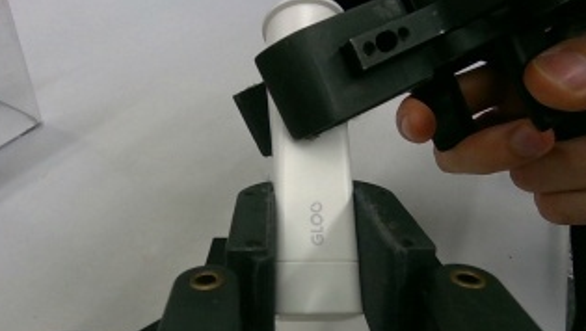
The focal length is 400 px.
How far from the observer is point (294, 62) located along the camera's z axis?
0.083 metres

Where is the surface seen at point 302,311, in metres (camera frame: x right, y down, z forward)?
(0.002, 0.030, 0.080)

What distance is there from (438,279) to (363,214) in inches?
0.85

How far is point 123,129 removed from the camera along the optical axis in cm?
24.9

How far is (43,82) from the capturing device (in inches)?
10.65

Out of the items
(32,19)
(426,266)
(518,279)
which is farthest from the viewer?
(32,19)

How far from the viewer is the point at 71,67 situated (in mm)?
289

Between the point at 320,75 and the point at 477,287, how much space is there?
0.049 meters

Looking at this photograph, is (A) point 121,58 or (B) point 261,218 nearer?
(B) point 261,218

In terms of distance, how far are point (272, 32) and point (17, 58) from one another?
0.561 ft

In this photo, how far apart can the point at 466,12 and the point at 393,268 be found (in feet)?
0.227

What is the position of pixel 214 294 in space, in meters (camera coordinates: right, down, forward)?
(-0.012, 0.021, 0.063)

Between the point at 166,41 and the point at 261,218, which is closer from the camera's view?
the point at 261,218

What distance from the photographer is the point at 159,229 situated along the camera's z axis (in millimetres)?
198

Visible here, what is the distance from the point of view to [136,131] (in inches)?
9.84

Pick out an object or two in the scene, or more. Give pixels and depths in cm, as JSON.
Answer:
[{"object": "white GLOO glue stick", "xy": [313, 196], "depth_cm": 8.7}]

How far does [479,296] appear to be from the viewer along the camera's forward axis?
0.063 metres

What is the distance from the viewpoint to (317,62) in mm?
83
